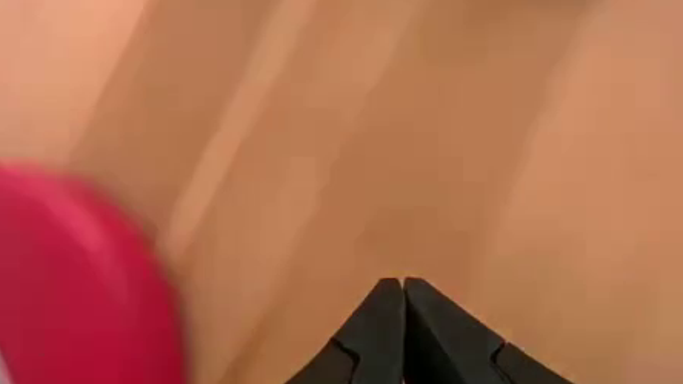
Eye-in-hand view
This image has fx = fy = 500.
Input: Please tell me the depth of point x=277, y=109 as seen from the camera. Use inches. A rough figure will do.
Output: 6 in
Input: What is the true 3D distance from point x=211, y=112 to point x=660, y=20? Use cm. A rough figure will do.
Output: 14 cm
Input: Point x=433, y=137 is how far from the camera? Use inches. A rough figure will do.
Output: 6 in
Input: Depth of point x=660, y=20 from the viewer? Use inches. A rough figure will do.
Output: 6 in
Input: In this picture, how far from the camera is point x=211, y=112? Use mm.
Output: 169 mm
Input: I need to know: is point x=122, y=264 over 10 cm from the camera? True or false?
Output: True
